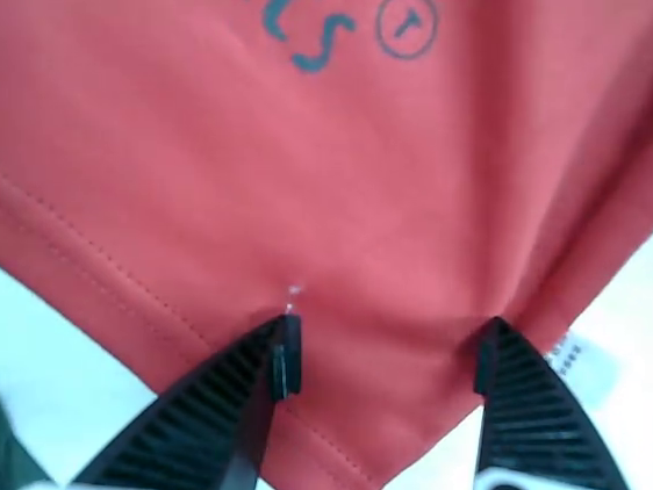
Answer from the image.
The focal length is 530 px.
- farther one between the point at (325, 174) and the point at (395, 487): the point at (395, 487)
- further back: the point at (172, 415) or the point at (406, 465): the point at (406, 465)
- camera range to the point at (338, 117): 0.102 meters
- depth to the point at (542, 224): 0.112 meters
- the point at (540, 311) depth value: 0.121 meters
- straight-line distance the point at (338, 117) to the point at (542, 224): 0.048 meters
